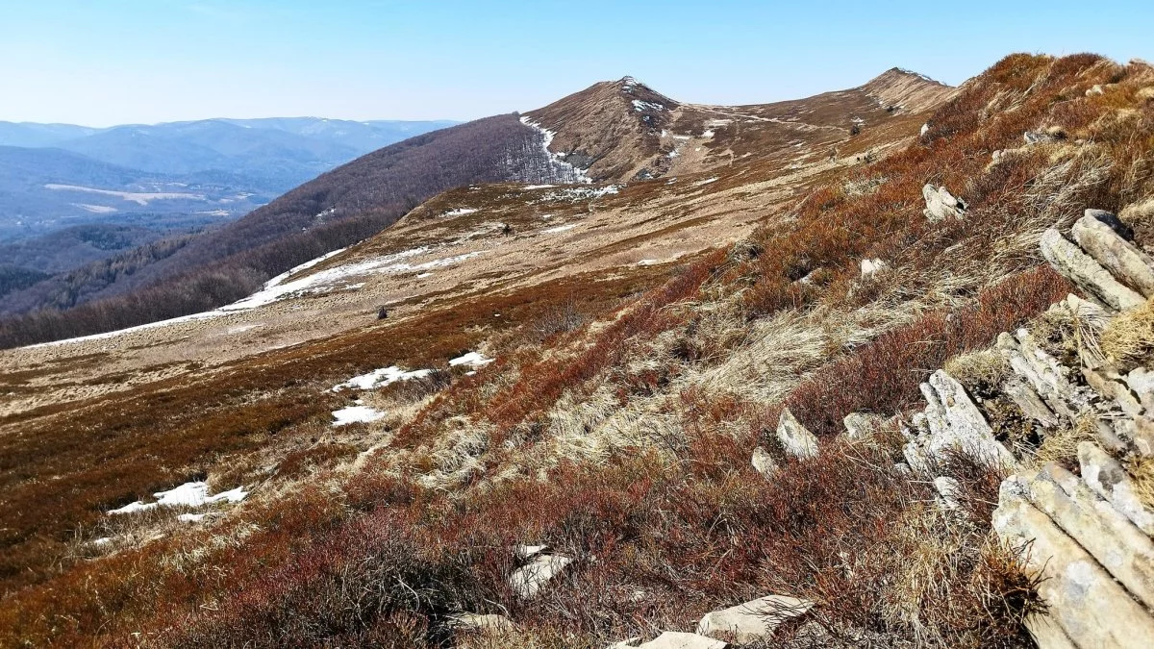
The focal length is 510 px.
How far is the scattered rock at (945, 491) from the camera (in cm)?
395.3
